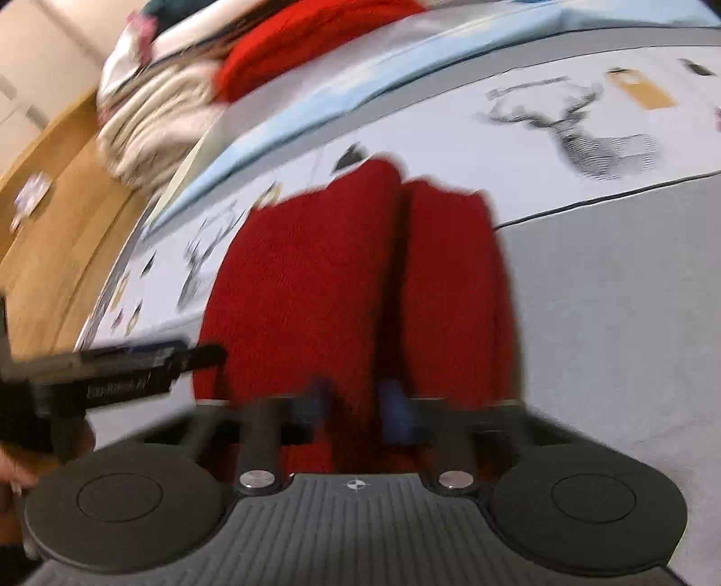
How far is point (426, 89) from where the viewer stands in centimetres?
51.8

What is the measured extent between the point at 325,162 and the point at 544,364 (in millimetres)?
475

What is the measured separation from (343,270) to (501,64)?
21.09 inches

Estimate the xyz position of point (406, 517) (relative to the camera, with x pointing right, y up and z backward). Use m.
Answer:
(0.008, -0.037, -0.048)

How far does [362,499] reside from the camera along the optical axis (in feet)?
0.17

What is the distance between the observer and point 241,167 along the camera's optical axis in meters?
0.76

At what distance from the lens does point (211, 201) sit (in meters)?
0.75

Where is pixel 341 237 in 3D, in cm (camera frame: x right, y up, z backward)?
(-1.2, 4.6, -24.1)

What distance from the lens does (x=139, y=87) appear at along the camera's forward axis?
0.78m

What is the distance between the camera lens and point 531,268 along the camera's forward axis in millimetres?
258

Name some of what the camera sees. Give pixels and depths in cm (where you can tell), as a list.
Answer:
- garment (315, 280): 22.8 cm
- wooden floor (54, 198)

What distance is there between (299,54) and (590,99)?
67.3cm

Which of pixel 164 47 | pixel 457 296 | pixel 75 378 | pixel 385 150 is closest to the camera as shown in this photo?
pixel 75 378

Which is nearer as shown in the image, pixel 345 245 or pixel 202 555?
pixel 202 555

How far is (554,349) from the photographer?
0.705 ft

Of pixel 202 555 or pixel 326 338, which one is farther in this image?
pixel 326 338

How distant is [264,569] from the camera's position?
0.04m

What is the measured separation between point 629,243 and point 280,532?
310mm
